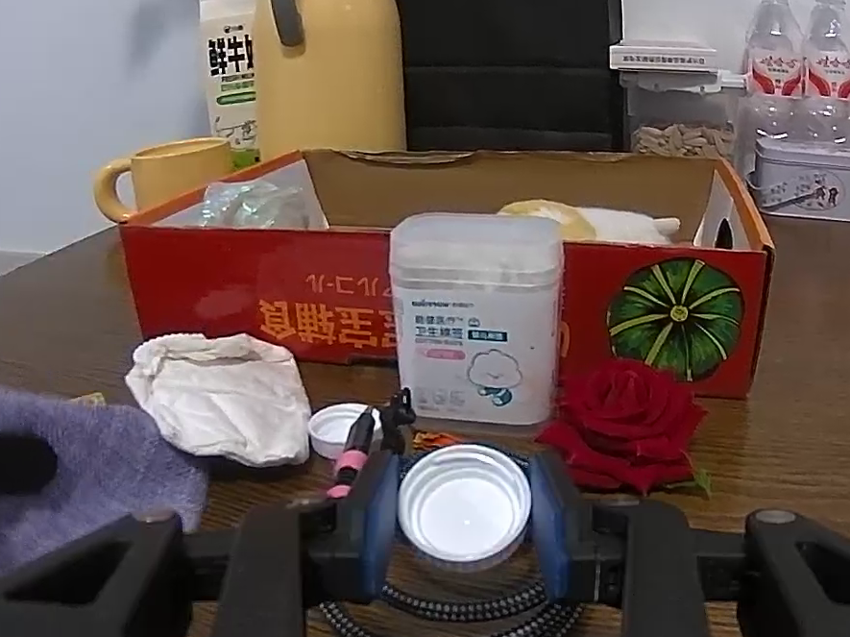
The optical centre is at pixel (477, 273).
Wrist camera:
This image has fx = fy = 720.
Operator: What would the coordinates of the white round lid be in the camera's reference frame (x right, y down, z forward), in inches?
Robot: (0.0, 1.5, 4.8)
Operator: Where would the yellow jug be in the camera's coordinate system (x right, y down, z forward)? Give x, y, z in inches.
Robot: (-4.5, -8.7, 22.4)
